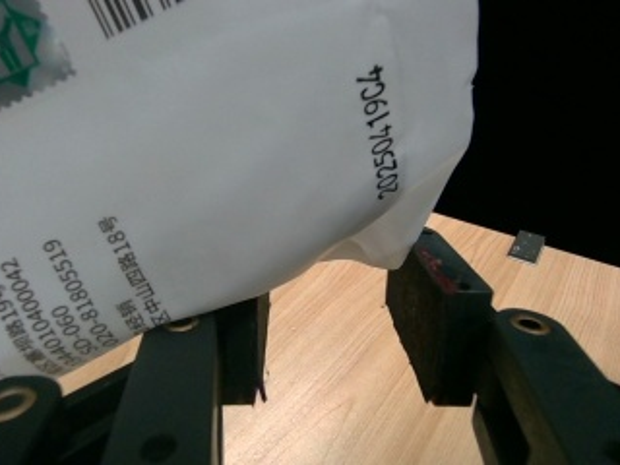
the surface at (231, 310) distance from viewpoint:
7.4 centimetres
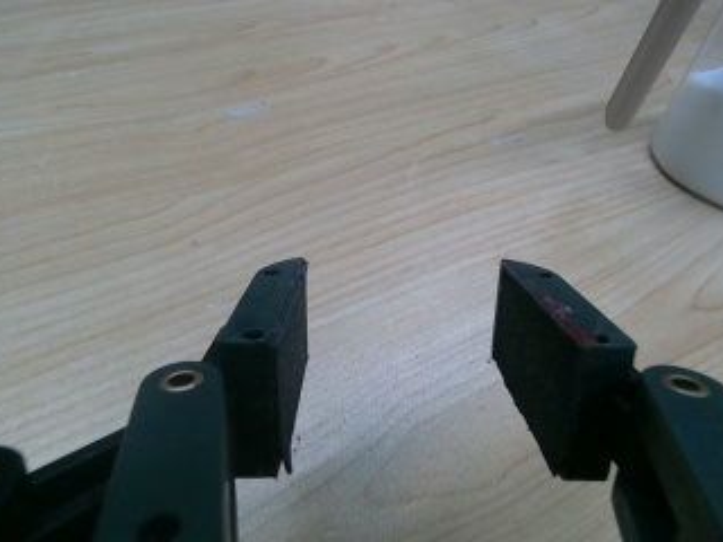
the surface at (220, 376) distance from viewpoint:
6.9 centimetres
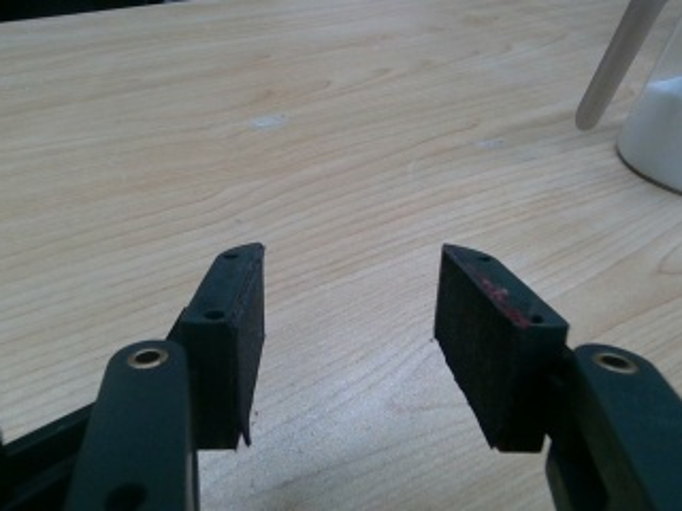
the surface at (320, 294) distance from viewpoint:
17.3 centimetres
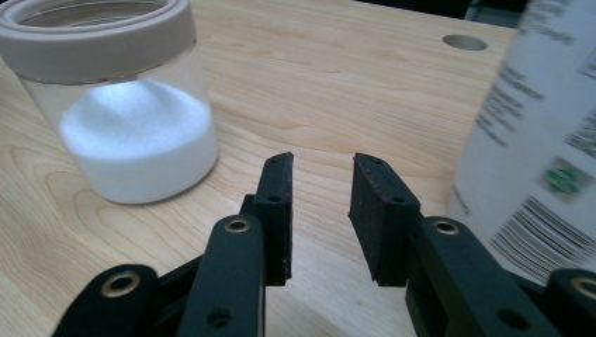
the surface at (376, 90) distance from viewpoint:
26.6 centimetres
